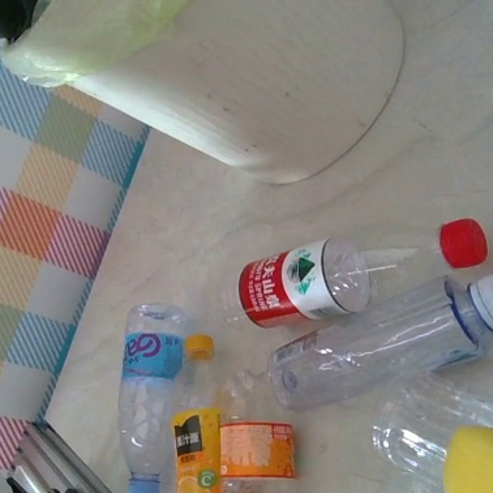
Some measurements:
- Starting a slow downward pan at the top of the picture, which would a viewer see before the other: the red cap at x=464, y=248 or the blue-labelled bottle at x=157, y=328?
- The red cap
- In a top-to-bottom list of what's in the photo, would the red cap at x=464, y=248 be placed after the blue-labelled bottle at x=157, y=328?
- No
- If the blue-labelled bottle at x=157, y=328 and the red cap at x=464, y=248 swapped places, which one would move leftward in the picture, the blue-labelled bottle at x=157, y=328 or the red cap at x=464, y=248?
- The red cap
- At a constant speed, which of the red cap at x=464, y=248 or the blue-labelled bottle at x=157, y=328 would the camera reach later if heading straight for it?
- The blue-labelled bottle
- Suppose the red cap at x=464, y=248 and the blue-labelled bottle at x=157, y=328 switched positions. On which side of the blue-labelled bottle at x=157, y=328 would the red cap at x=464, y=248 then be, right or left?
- Left
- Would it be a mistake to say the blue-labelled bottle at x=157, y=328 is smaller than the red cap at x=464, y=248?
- Yes
